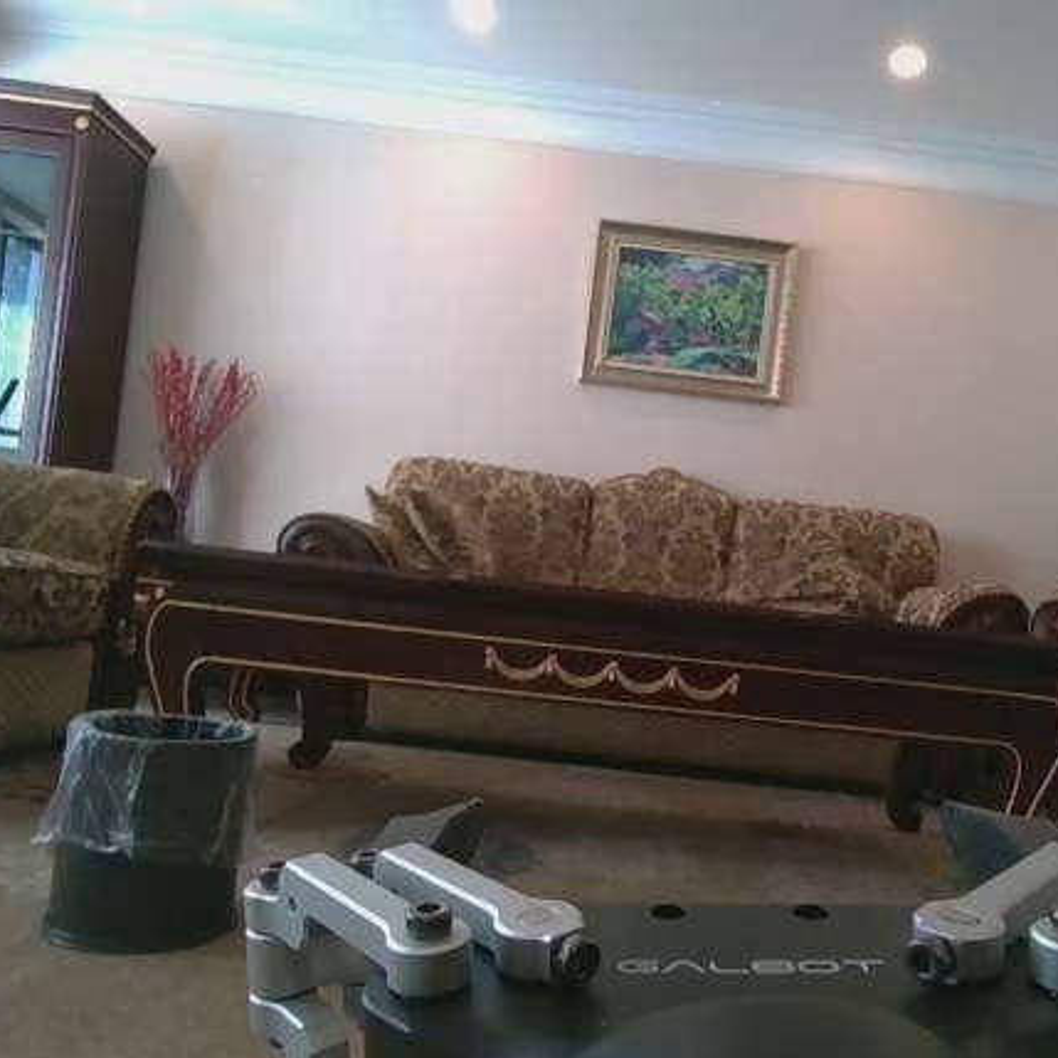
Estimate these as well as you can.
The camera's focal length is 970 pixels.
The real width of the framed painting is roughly 77 cm.
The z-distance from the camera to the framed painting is 381 cm.
